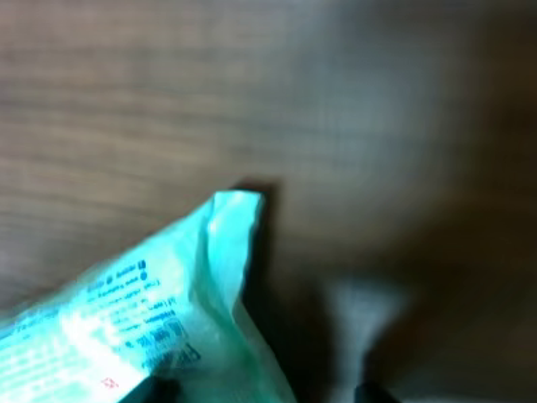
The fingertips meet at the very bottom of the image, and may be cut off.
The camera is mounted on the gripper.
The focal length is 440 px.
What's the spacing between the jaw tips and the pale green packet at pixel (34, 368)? Estimated at 59 millimetres.
